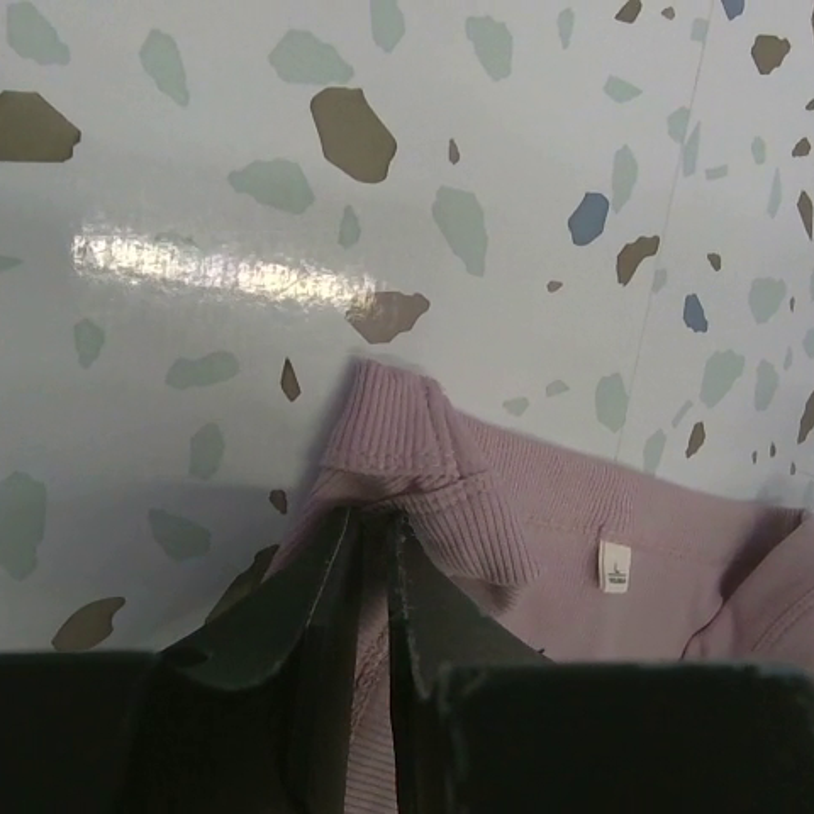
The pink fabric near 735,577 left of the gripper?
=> Nope.
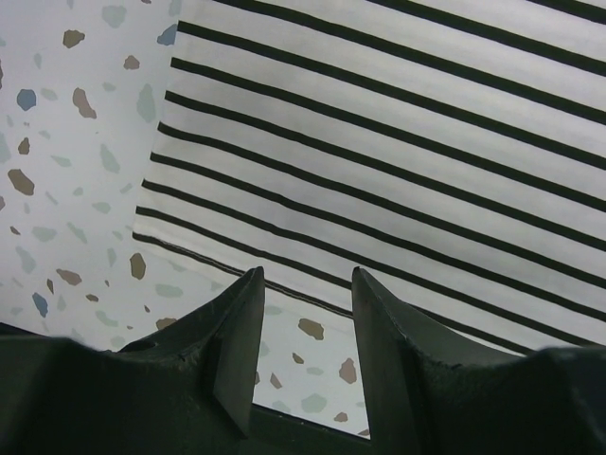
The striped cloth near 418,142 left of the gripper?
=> Nope.
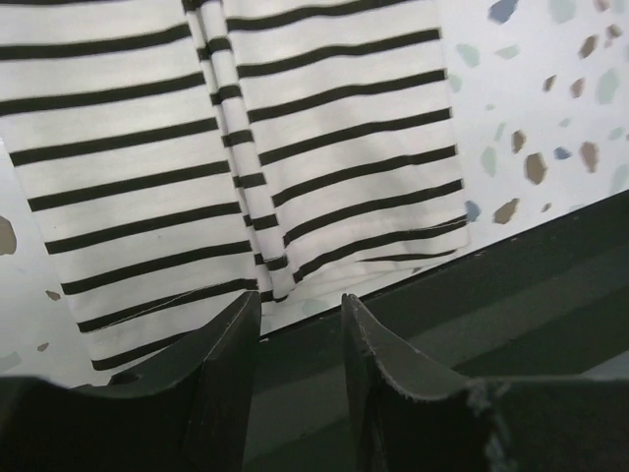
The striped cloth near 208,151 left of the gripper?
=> Yep.
